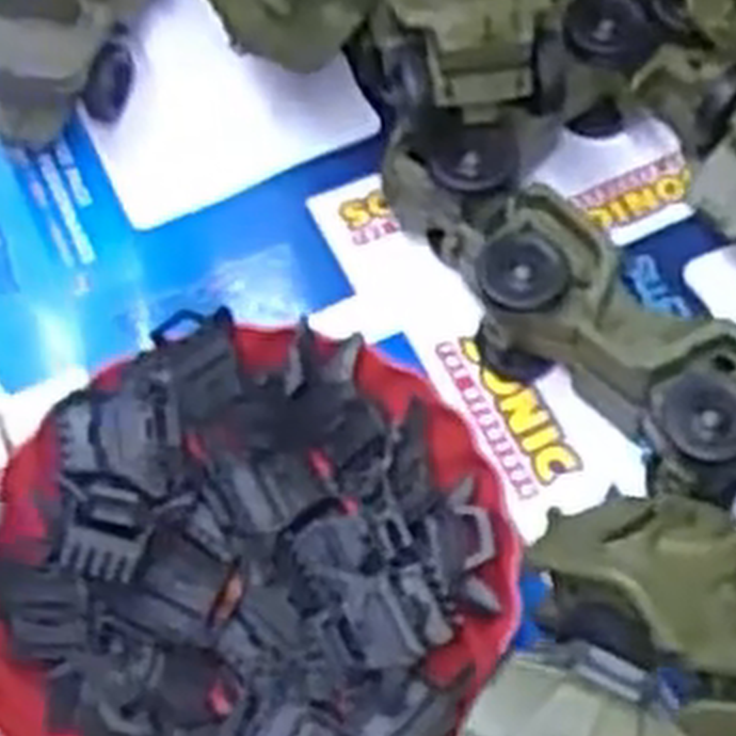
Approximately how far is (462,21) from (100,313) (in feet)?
0.82

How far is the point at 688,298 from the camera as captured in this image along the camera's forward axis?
78.0 centimetres

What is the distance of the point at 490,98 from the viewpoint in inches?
28.28

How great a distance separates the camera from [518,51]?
2.305ft

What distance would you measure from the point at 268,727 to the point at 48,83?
0.36 m

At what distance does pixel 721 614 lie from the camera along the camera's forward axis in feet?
2.01

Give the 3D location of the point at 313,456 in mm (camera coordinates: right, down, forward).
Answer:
(-26, 42, 720)

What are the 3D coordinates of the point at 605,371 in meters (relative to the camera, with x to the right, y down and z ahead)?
(0.113, 0.002, 0.705)

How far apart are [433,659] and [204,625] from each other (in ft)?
0.34

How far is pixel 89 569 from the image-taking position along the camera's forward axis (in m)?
0.67

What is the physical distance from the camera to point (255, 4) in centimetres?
73.8

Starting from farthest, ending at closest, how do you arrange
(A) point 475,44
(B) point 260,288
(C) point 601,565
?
(B) point 260,288
(A) point 475,44
(C) point 601,565

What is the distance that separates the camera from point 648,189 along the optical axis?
0.81 m

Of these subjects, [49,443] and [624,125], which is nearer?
[49,443]

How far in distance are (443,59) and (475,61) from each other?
0.051 ft

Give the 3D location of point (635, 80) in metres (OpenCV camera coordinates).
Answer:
(0.141, -0.152, 0.776)

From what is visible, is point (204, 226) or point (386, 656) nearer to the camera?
point (386, 656)

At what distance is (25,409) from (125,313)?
72 mm

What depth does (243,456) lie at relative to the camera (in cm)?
71.2

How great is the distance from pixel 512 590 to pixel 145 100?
409 mm

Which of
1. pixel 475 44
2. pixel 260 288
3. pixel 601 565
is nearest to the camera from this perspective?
pixel 601 565

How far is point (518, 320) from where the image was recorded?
71.4 cm

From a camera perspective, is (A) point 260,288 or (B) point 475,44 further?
(A) point 260,288
